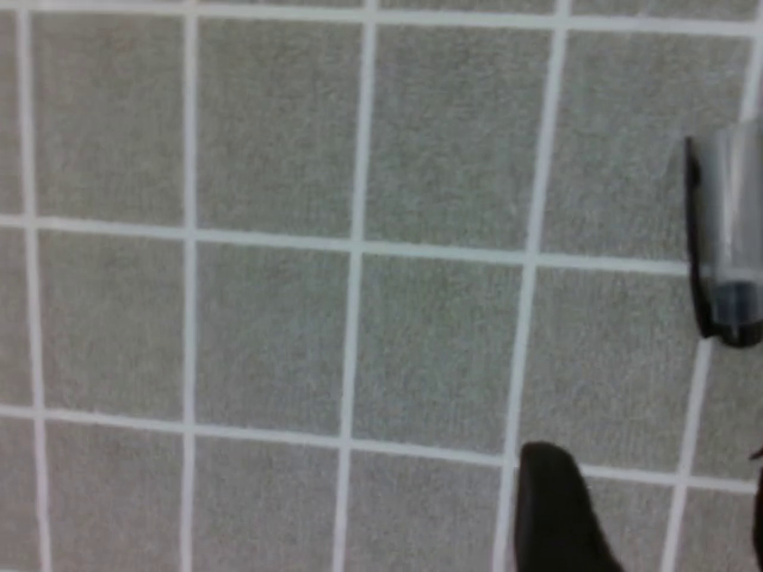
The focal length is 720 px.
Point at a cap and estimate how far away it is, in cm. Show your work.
Pixel: (726, 237)
Endpoints: (723, 126), (723, 342)
Size in pixels = 342 - 126 = 216 px
Actual size: about 4.5 cm
Distance = focal length * actual size / size in pixels = 720 * 4.5 / 216 = 15.0 cm
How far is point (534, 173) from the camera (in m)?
0.155
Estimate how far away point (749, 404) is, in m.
0.160
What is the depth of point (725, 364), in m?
0.159
